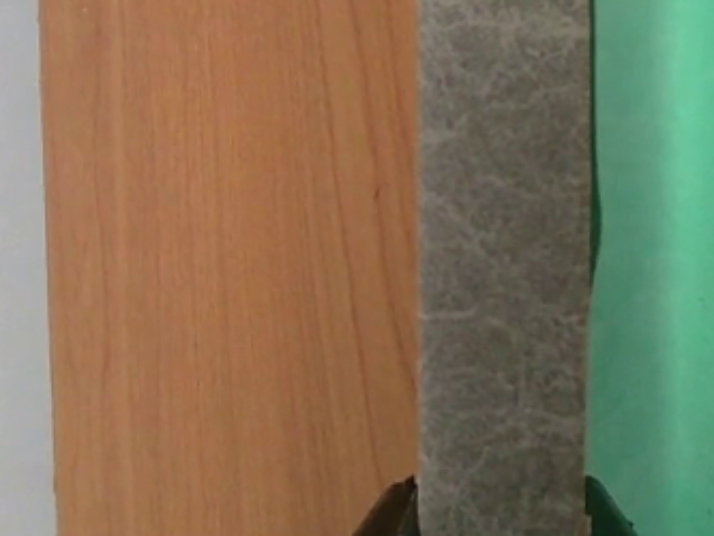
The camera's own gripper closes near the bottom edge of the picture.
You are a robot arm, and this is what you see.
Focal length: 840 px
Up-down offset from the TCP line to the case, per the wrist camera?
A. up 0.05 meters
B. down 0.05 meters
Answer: A
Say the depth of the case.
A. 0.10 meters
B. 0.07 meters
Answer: B
